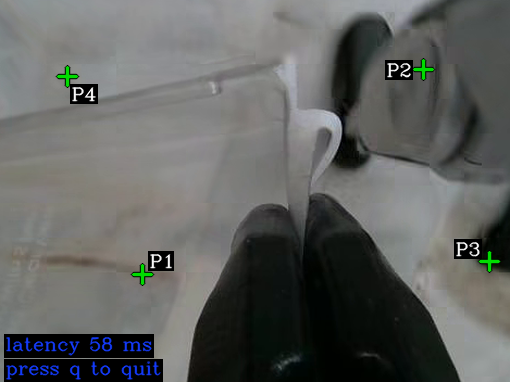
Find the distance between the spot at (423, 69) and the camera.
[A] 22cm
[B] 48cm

A

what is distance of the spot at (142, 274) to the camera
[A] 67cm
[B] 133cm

A

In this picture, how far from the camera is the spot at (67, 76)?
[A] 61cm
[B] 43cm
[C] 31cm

A

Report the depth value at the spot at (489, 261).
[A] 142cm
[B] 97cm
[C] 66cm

C

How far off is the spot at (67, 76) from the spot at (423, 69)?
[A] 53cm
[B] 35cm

A

